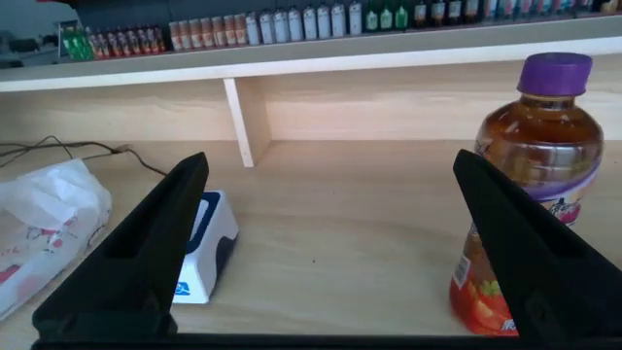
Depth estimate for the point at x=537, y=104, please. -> Estimated at 16.5 cm.
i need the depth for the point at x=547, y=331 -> The depth is 7.3 cm.
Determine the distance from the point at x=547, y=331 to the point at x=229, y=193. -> ~44.9 cm
